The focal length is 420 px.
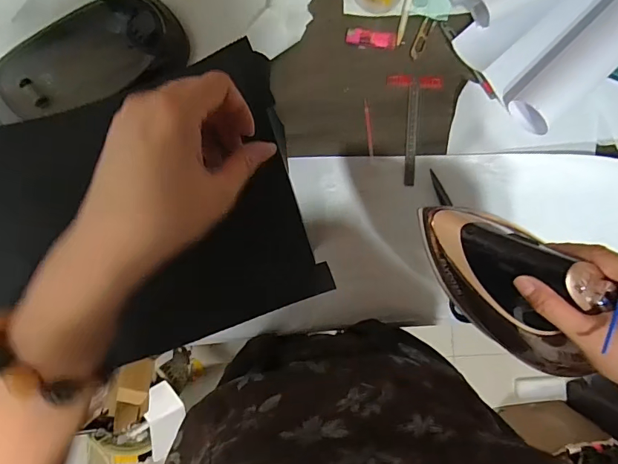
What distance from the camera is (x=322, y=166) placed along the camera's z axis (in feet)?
2.118

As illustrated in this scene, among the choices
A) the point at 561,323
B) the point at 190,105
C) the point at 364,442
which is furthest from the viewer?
the point at 561,323

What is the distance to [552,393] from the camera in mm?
1320

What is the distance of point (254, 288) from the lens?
0.334 meters

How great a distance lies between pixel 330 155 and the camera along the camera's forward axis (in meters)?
0.648

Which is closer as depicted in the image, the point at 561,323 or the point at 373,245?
the point at 561,323

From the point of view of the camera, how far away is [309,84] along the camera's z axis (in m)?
0.651

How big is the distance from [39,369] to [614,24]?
2.613 feet

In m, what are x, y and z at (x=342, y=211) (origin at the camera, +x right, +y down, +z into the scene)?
(0.050, -0.031, 0.645)

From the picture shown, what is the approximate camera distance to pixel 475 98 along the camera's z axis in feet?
2.132

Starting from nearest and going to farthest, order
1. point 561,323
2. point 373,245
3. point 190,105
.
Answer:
point 190,105
point 561,323
point 373,245

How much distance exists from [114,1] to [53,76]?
5.46 inches

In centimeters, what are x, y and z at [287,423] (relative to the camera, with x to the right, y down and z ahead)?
(-1.5, 13.8, 30.7)

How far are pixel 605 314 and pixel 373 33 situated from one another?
51.8 cm

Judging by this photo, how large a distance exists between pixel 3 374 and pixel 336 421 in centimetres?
19.7

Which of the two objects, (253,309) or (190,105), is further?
(253,309)

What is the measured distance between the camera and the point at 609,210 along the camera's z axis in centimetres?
65.2

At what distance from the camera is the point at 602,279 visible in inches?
12.63

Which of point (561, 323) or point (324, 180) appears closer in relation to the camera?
point (561, 323)

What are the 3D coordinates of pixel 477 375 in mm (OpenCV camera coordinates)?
(540, 457, 1356)

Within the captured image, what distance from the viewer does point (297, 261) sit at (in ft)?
1.082

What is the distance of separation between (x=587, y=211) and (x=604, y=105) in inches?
6.35

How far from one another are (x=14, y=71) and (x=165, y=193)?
0.527 meters
